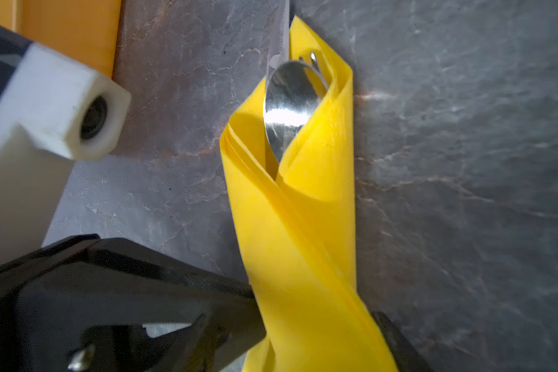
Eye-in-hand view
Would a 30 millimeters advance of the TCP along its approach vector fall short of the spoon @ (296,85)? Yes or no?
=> Yes
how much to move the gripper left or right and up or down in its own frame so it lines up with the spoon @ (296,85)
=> Right 3 millimeters, then up 77 millimeters
